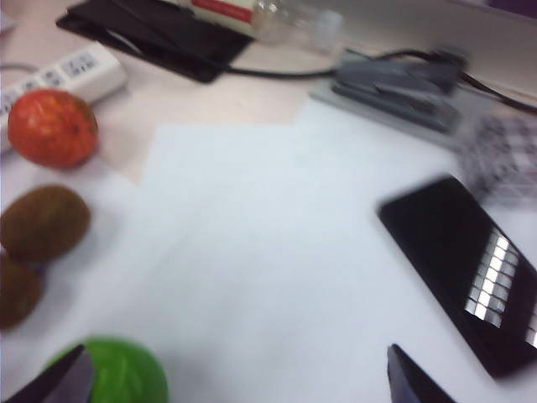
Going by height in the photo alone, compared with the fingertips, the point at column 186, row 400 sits lower.
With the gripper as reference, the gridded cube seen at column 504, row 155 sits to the right.
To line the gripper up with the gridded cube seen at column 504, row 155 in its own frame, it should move 190 mm to the right and 48 mm down.
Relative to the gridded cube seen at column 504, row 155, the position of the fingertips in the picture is lower.
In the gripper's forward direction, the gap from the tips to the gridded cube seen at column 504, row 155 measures 222 mm.
